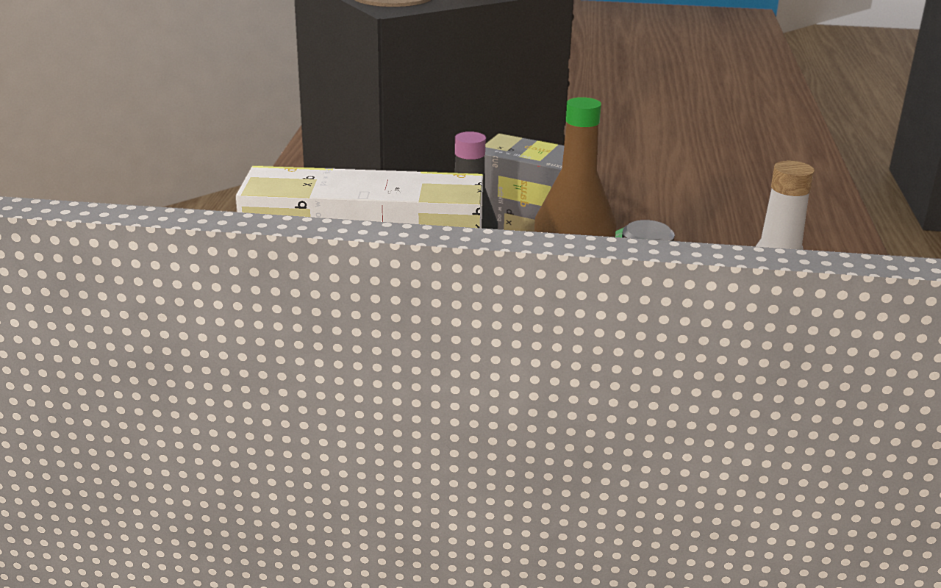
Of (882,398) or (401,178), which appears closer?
(882,398)

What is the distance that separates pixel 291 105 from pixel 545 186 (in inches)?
97.72

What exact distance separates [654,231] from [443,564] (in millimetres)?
669

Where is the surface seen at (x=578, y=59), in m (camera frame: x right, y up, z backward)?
(0.202, 0.441, -2.099)

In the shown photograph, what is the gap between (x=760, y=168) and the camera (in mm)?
1649

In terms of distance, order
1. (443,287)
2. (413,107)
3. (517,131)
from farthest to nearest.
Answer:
(517,131)
(413,107)
(443,287)

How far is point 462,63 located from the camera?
135.5cm

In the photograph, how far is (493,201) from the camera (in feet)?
4.07

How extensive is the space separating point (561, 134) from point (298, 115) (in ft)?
7.32

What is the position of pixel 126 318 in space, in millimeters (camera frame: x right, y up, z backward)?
(-151, -11, -491)

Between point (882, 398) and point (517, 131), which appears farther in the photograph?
point (517, 131)

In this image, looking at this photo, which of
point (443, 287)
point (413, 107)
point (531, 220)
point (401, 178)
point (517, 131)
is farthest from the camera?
point (517, 131)

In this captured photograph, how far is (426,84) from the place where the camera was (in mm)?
1341

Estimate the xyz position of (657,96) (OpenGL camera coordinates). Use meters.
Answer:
(0.321, 0.339, -1.921)

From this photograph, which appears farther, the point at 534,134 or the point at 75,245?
the point at 534,134

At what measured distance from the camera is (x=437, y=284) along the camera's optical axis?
1.526ft

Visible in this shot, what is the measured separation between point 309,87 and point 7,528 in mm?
1010

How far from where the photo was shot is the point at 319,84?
4.794 ft

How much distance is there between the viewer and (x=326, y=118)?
147.0 centimetres

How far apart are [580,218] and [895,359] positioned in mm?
563

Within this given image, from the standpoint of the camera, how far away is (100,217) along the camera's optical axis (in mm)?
475

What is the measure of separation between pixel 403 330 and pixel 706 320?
127mm

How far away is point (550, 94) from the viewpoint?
1448 millimetres
